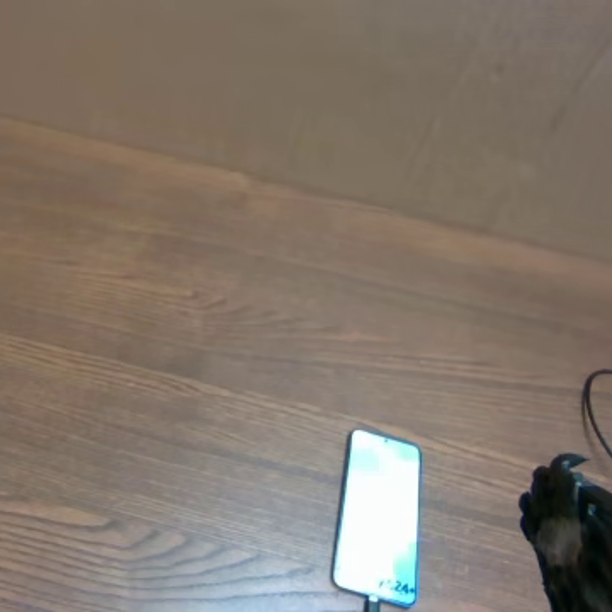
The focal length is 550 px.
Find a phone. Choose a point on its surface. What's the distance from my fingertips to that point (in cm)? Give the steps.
Where the fingertips would meet: pixel (225, 502), depth ≈ 9.5 cm
Phone: pixel (374, 568), depth ≈ 49.7 cm
Forward = object depth - fingertip depth = 49.7 - 9.5 = 40.2 cm
Right of the fingertips ≈ 13.1 cm
Down from the fingertips ≈ 20.2 cm
Straight-line distance = √(forward² + right² + down²) = √(40.2² + 13.1² + 20.2²) = 46.9 cm
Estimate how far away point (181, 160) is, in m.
0.831
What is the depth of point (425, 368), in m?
0.655
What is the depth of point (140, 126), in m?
0.812
